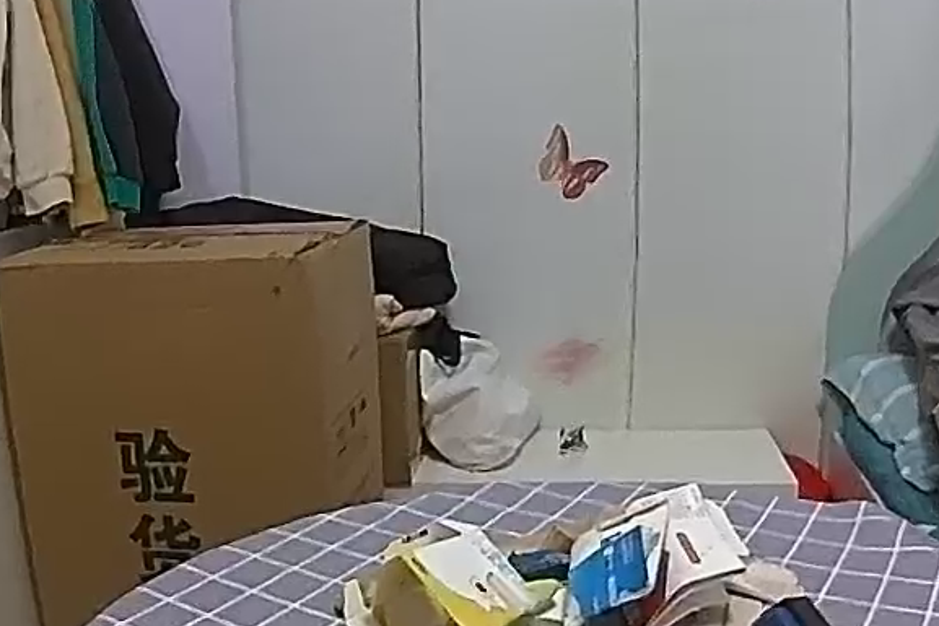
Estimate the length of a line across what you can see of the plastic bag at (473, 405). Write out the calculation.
Actual size ≈ 18.7 cm
Endpoints: (424, 422), (525, 389)
Size in the image = √((525 − 424)² + (422 − 389)²) = 106 px
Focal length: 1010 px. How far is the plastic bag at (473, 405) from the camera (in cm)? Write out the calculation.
Depth = focal length × actual size / size in the image = 1010 × 18.7 / 106 = 178.2 cm
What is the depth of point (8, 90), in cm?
137.8
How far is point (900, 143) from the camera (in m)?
1.59
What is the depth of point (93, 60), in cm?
146.9
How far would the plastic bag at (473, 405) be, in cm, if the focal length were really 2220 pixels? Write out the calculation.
Depth = focal length × actual size / size in the image = 2220 × 18.7 / 106 = 391.6 cm
